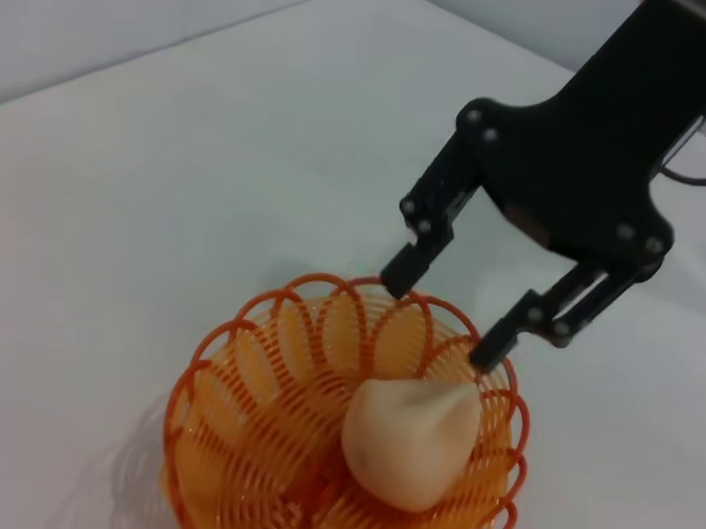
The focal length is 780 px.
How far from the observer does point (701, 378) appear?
0.50 meters

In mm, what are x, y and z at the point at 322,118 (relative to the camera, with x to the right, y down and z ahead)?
(-24, -112, 603)

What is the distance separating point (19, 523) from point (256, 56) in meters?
0.45

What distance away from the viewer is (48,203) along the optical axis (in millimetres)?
424

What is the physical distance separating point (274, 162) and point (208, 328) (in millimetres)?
175

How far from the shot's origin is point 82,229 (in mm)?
416

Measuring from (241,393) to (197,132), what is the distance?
0.25 metres

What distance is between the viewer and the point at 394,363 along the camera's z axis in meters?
0.38

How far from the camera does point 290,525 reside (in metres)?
0.31

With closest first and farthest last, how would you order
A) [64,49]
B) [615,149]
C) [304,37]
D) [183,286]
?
1. [615,149]
2. [183,286]
3. [64,49]
4. [304,37]

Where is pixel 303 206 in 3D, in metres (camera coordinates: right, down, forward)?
(-0.032, -0.037, 0.501)

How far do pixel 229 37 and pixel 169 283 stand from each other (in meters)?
0.32

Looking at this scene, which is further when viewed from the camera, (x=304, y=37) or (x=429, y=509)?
(x=304, y=37)

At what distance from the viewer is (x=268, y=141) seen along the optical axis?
550mm

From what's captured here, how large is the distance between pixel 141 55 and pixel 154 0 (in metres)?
0.04

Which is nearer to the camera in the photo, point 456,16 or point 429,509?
point 429,509

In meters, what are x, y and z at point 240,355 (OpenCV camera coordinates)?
(-0.048, 0.039, 0.332)

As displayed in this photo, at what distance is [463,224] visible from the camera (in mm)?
549

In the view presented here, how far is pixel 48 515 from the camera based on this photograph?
289mm

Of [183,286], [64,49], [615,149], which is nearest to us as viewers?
[615,149]

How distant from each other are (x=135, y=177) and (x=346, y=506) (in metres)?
0.24

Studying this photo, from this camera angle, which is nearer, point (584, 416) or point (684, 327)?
point (584, 416)

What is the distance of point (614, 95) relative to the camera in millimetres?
262
